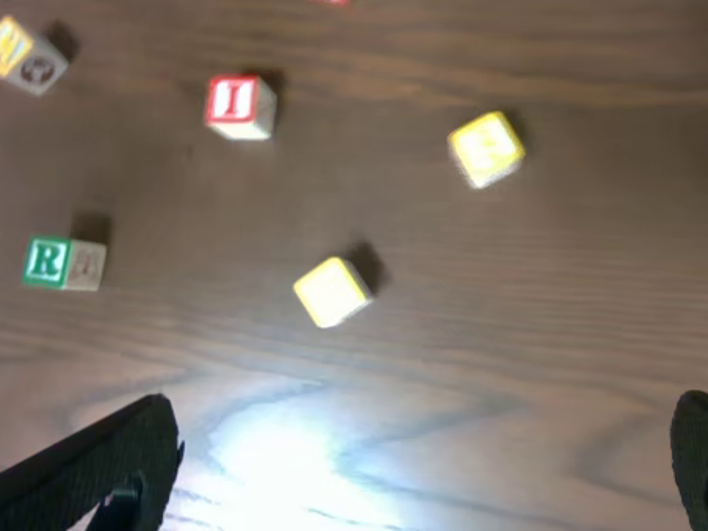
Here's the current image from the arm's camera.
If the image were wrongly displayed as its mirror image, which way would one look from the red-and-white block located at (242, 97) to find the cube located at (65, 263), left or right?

right

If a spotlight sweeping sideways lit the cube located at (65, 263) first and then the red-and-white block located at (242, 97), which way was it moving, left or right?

right

